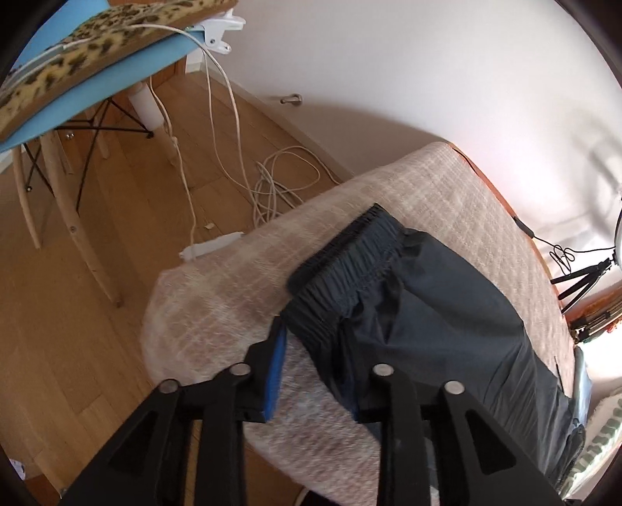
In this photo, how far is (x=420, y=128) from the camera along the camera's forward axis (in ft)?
1.61

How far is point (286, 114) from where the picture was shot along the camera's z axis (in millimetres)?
730

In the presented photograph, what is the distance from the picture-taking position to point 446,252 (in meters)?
0.20

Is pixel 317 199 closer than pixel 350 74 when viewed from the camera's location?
Yes

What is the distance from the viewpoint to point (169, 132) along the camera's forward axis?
1.302 feet

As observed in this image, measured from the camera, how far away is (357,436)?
0.373ft

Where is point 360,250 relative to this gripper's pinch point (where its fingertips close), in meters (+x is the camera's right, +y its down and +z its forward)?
(0.033, -0.044, 0.025)

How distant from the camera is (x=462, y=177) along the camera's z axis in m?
0.33

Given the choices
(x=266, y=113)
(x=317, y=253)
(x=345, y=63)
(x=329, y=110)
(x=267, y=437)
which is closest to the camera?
(x=267, y=437)

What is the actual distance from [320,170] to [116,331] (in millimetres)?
713

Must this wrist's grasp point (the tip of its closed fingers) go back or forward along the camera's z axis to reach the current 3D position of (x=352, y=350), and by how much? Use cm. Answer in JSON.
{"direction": "back", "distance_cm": 4.3}

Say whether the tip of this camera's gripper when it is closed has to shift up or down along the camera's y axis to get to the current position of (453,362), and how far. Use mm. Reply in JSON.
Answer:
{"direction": "down", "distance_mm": 42}

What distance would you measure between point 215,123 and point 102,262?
56.7 centimetres

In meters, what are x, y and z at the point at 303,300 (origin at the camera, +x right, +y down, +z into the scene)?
(-0.003, 0.019, 0.128)

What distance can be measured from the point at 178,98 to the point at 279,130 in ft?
1.50

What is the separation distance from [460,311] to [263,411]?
180 millimetres

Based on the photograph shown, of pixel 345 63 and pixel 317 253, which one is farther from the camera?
pixel 345 63

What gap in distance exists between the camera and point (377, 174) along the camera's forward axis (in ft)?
0.78

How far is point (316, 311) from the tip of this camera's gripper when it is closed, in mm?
11

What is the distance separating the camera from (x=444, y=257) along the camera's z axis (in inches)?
7.45

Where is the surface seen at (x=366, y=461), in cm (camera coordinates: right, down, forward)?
(3.4, 11.9, 10.6)

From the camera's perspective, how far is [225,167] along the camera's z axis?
0.61 m

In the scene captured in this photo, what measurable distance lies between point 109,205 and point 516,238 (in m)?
0.92

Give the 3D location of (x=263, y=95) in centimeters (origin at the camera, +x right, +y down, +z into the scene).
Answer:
(-17.1, -62.7, 73.2)

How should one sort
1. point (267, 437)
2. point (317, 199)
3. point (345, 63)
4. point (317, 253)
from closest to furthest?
point (267, 437), point (317, 253), point (317, 199), point (345, 63)

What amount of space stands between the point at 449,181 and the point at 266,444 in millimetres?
368

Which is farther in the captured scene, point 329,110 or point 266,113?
point 266,113
